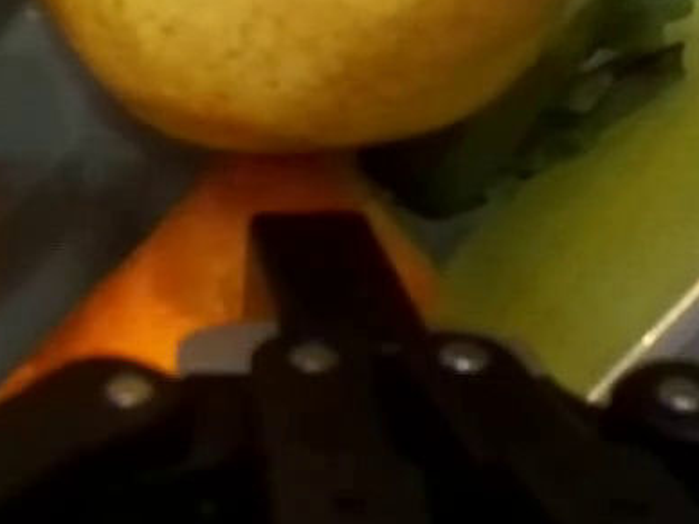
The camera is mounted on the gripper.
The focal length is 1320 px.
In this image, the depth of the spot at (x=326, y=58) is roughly fourteen centimetres.
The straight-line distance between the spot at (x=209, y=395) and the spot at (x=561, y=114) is ten centimetres.
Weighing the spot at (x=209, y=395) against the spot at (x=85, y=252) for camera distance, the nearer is the spot at (x=209, y=395).
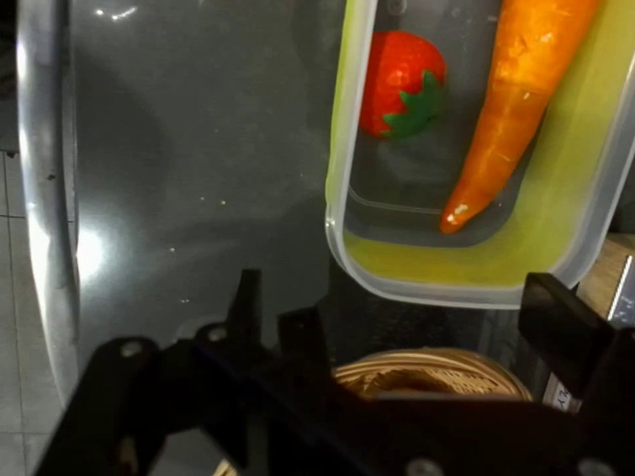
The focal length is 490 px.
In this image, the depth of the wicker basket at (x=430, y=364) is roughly twenty-one centimetres.
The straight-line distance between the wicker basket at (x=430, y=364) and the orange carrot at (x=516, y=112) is twelve centimetres.
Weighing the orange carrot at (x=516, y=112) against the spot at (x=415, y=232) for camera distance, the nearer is the orange carrot at (x=516, y=112).
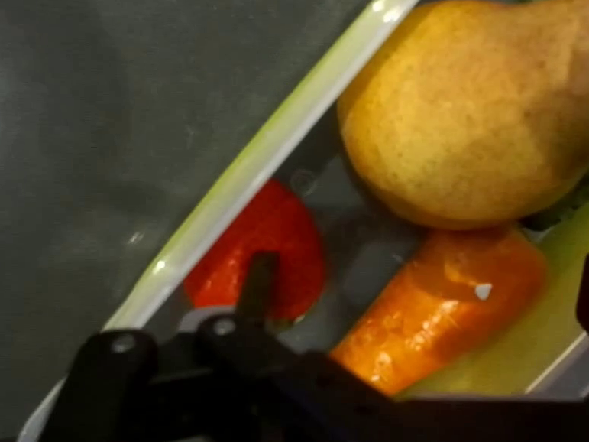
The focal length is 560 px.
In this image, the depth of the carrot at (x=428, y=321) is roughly seventeen centimetres.
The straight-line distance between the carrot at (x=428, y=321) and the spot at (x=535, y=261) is four centimetres.
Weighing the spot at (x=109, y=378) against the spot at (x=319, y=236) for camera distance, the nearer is the spot at (x=109, y=378).
